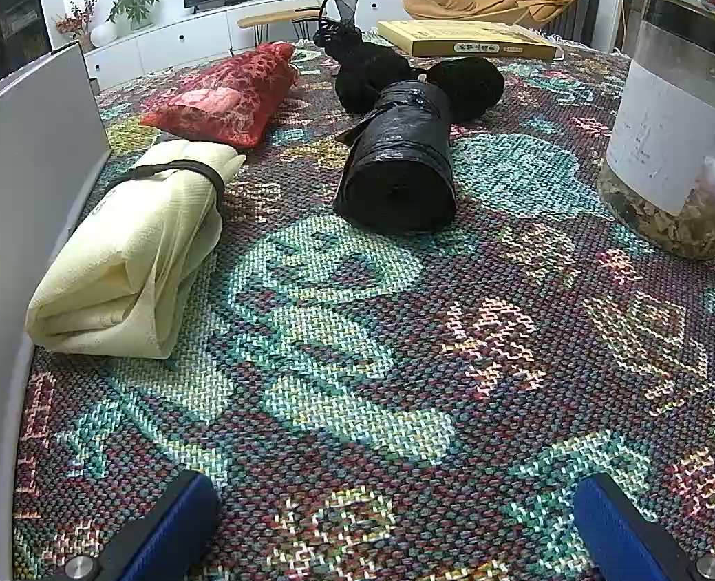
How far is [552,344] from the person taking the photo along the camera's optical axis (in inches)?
5.05

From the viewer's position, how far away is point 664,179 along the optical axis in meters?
0.144

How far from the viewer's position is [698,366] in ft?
0.383

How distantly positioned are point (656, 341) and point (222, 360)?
0.153 m

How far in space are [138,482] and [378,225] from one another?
129mm

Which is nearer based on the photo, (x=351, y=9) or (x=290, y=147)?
(x=290, y=147)

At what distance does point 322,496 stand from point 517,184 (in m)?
0.170

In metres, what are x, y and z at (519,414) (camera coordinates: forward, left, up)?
(0.111, -0.047, -0.035)

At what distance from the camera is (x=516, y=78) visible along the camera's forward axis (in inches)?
13.22

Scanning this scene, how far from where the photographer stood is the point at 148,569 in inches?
2.46

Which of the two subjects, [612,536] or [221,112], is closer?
[612,536]

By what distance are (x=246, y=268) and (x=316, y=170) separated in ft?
0.248

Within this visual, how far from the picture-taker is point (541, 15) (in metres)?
1.530

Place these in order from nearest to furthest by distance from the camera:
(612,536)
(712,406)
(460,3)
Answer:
(612,536) < (712,406) < (460,3)

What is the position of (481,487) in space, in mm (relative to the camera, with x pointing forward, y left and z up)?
(97, -32, -50)

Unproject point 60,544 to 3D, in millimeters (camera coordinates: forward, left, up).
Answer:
(86, 92, -70)

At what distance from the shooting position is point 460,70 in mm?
235

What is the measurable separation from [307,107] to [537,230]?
18.9cm

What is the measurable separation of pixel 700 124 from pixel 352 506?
189 millimetres

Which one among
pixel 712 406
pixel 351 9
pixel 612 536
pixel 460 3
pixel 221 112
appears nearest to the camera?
pixel 612 536

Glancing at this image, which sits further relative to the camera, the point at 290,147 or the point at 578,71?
the point at 578,71

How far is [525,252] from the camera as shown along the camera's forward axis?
161 millimetres

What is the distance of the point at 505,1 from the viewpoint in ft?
4.627
